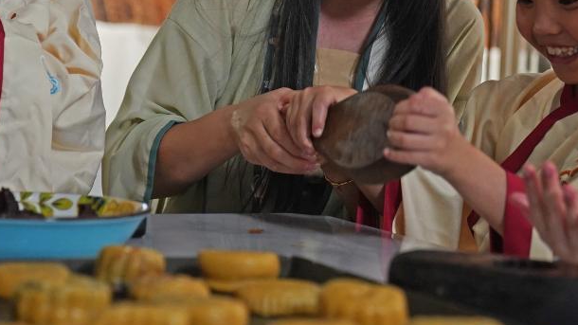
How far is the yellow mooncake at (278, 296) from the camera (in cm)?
84.4
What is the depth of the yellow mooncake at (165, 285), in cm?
82.9
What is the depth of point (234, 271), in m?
0.95
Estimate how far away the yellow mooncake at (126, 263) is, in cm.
92.4
